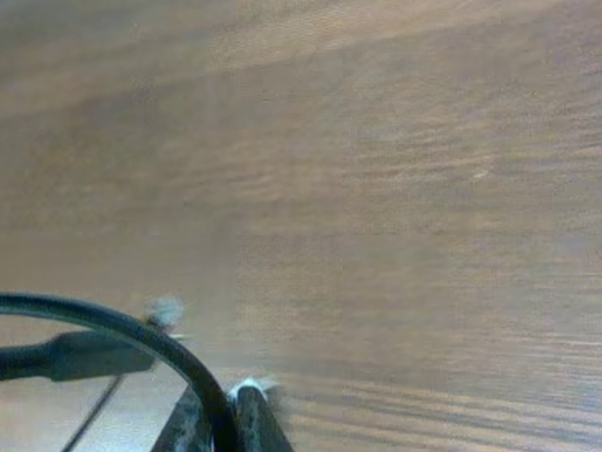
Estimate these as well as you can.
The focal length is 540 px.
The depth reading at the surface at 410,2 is 14.9 inches.
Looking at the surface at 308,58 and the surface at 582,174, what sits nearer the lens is the surface at 582,174.
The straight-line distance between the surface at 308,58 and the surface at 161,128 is 5.3 inches.
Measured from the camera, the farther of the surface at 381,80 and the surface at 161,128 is the surface at 161,128.
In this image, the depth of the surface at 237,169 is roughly 16.2 inches.
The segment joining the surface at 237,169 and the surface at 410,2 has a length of 6.7 inches.
